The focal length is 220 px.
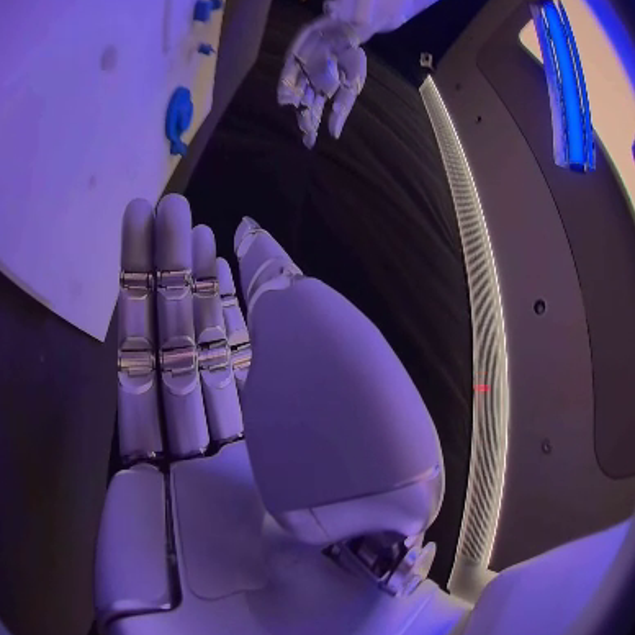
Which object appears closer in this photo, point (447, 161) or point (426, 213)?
point (426, 213)

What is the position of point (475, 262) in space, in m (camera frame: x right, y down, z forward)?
(1.094, -0.282, 1.324)

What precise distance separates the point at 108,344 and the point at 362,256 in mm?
840

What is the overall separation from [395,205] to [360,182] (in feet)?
0.721

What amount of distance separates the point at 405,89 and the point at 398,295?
6.047 ft

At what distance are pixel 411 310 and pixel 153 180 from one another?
3.258ft

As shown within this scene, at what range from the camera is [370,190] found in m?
0.986

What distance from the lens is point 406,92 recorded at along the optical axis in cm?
160.7

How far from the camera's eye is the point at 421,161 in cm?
134.5

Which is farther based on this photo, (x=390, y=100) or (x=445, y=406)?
(x=390, y=100)

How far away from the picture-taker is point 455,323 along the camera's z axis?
115.0cm

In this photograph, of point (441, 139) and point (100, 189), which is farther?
point (441, 139)

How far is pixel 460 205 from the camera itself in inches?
57.60

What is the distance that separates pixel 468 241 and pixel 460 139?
2.555 ft

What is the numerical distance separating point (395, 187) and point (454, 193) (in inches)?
32.92

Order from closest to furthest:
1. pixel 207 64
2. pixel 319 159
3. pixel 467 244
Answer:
pixel 207 64, pixel 319 159, pixel 467 244

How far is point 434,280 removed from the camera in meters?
1.104

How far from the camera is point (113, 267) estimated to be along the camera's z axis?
0.594ft

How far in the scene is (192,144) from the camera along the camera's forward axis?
32.9cm

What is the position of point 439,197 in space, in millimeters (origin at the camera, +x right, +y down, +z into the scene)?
(868, -649, 1359)

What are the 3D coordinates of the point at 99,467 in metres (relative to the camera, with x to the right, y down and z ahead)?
(-0.318, 0.191, 0.201)

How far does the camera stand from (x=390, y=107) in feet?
4.346

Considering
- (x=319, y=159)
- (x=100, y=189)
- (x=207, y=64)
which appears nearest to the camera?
(x=100, y=189)
